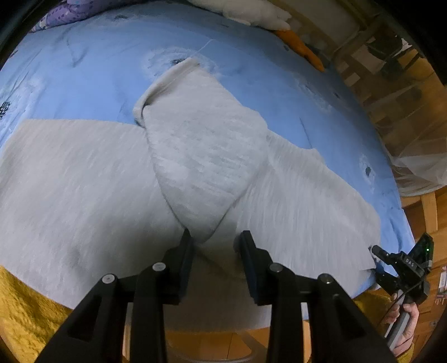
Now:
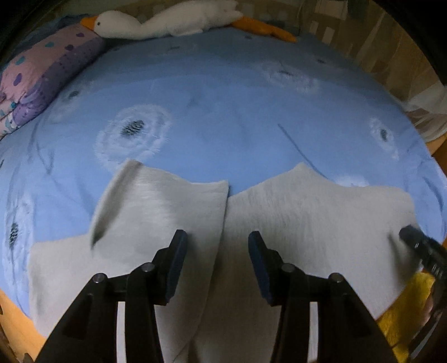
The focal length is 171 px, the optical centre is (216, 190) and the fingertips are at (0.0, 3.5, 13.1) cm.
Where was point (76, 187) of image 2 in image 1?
[109, 82]
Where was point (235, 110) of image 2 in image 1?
[270, 92]
